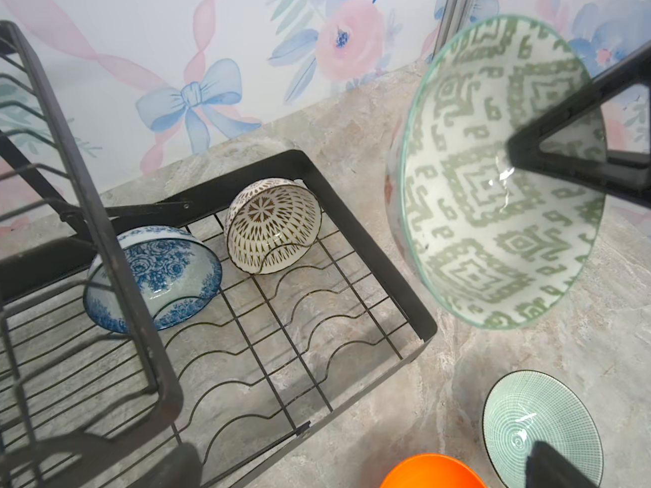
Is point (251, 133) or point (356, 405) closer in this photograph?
point (356, 405)

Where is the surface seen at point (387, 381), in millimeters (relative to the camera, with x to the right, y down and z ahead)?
(71, 144, 363)

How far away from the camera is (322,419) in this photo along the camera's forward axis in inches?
13.49

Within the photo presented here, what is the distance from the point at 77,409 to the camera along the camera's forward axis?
34.9 cm

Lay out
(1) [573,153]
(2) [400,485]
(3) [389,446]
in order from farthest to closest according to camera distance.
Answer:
(3) [389,446] > (2) [400,485] > (1) [573,153]

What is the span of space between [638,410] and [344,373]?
1.135 ft

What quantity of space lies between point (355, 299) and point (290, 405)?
135 mm

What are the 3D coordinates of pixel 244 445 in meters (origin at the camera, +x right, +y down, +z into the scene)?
(-0.077, 0.185, 0.330)

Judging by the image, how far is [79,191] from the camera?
6.78 inches

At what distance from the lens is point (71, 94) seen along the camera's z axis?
0.42 meters

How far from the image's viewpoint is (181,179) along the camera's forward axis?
0.51 meters

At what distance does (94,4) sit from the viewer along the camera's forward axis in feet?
1.26

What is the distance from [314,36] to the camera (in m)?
0.54

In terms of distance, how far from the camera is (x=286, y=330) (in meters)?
0.39

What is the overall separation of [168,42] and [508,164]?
427 mm

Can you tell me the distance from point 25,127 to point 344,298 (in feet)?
1.29

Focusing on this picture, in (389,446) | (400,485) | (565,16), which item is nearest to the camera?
(400,485)

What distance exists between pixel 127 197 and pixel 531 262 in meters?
0.50

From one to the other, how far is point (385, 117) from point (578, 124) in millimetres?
473

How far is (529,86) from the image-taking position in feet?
0.51

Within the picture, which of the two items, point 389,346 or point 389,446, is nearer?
point 389,446

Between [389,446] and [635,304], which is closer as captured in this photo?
[389,446]

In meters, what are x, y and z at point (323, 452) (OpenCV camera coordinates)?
(0.000, 0.195, 0.327)
